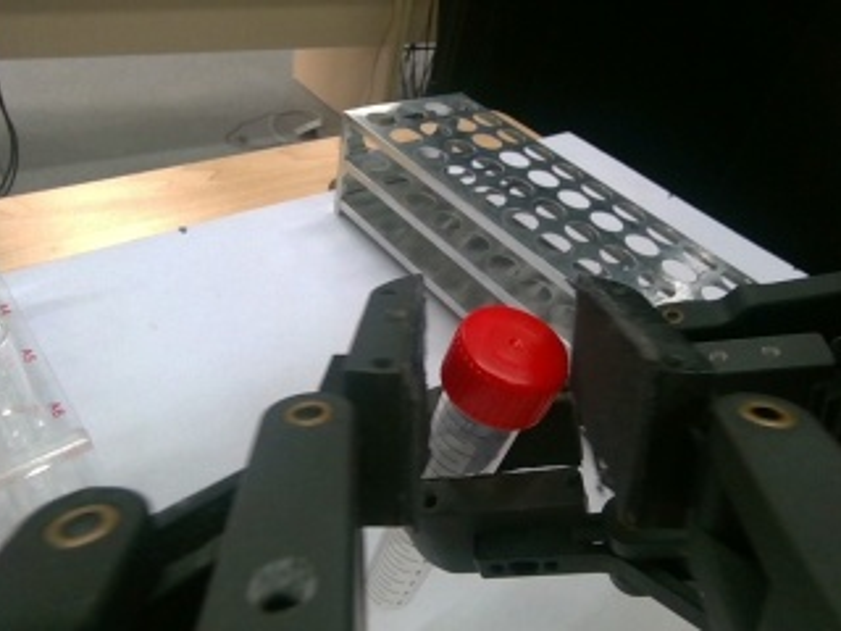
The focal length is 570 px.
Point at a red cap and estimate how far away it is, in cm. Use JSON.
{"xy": [505, 364], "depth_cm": 10.0}
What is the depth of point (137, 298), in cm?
29.4
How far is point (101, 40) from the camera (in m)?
1.261
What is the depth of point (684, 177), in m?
1.067
